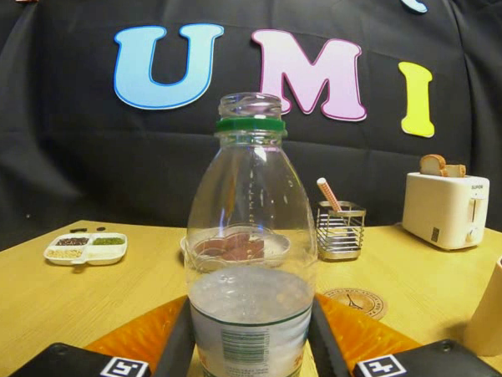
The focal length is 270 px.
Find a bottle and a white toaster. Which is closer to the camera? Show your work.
Bottle: pixel (251, 239), depth ≈ 10.3 cm
White toaster: pixel (444, 210), depth ≈ 45.0 cm
Comparison: 10.3 < 45.0
Answer: bottle
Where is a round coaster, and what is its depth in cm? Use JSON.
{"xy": [362, 300], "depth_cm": 28.8}
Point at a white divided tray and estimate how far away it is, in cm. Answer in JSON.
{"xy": [95, 254], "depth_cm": 37.2}
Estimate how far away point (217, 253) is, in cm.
10.4
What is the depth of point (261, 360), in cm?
10.0
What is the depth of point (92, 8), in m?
0.558
